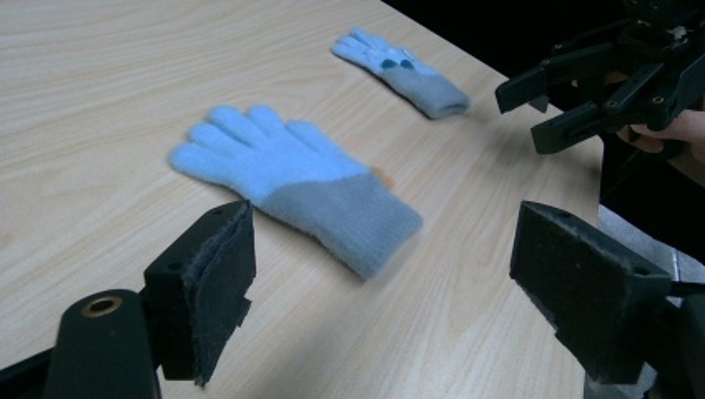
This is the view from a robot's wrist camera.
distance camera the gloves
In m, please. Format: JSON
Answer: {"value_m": 0.184}
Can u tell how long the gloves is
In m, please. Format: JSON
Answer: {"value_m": 0.130}
